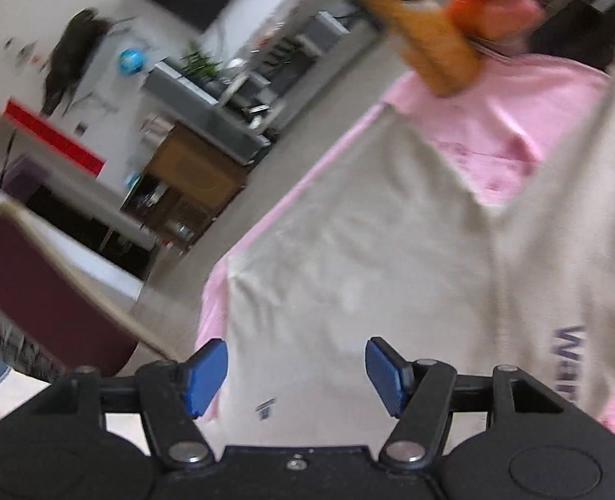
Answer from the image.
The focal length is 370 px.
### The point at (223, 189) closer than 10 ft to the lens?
Yes

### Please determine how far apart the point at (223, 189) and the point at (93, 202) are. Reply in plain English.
Roughly 6.0 ft.

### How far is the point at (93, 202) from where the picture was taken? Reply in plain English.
The point at (93, 202) sits about 10.7 ft away.

